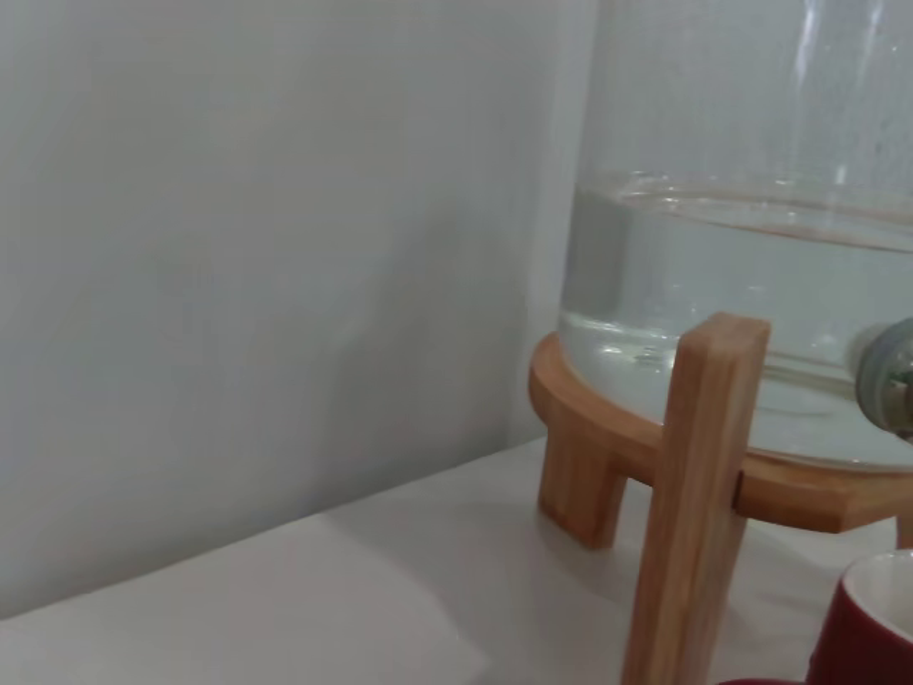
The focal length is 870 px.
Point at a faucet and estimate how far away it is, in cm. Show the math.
Location: (890, 376)
Edge pixels: (883, 330), (883, 428)
Apparent size = 428 − 330 = 98 px
Actual size ≈ 2.5 cm
Distance from the camera = focal length × actual size ÷ apparent size = 870 × 2.5 ÷ 98 = 22.2 cm
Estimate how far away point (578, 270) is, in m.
0.273
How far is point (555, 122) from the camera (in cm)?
42.1
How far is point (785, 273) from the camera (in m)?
0.226
